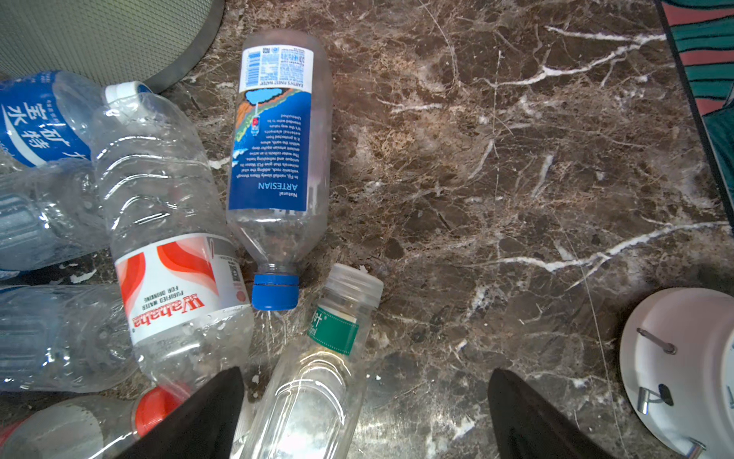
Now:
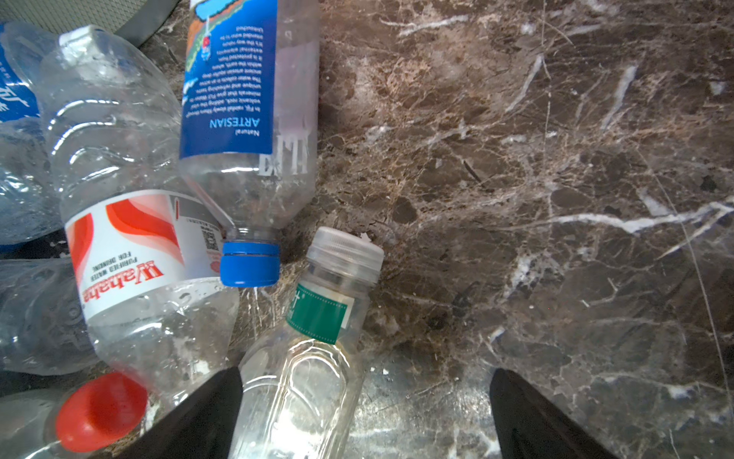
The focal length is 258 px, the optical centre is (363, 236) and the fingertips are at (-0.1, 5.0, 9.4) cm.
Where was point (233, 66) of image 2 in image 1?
[277, 144]
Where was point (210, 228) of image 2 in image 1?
[234, 262]
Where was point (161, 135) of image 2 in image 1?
[200, 184]
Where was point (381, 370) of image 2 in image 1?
[375, 376]
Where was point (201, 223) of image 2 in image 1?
[228, 258]
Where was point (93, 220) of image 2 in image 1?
[145, 259]
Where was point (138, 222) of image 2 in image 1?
[184, 261]
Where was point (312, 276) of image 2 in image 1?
[329, 302]
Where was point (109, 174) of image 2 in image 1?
[159, 220]
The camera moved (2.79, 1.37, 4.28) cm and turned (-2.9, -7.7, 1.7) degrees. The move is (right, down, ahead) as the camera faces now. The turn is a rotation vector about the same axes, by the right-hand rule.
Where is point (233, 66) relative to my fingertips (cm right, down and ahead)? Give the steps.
Same point in image 1: (277, 144)
Lens distortion: small
Corrected for the turn = (277, 144) rotated by (2.9, 7.7, -1.7) degrees = (310, 135)
Shift in x = 310 - 233 = 77 px
Pixels from centre = 310 - 363 = -53 px
Depth = (focal length * move right - pixels from centre * move ahead) / shift = (258 * 2.79 - (-53) * 4.28) / 77 = (719.82 - (-226.84)) / 77 = 946.66 / 77 = 12.3 cm
Right of the camera: about -6.3 cm
Down from the camera: about -7.6 cm
Offset = (right, down, depth) - fingertips = (-6.3, -7.6, 12.3) - (-0.1, 5.0, 9.4) = (-6.2, -12.6, 2.9) cm
Between the fingers? no
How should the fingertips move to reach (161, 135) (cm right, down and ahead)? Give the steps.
Same point in image 1: (200, 184)
Lens distortion: small
Corrected for the turn = (200, 184) rotated by (2.9, 7.7, -1.7) degrees = (242, 179)
Shift in x = 242 - 161 = 81 px
Pixels from centre = 242 - 363 = -121 px
Depth = (focal length * move right - pixels from centre * move ahead) / shift = (258 * 2.79 - (-121) * 4.28) / 81 = (719.82 - (-517.88)) / 81 = 1237.7 / 81 = 15.3 cm
Right of the camera: about -12.0 cm
Down from the camera: about -5.7 cm
Offset = (right, down, depth) - fingertips = (-12.0, -5.7, 15.3) - (-0.1, 5.0, 9.4) = (-11.9, -10.7, 5.9) cm
Between the fingers? no
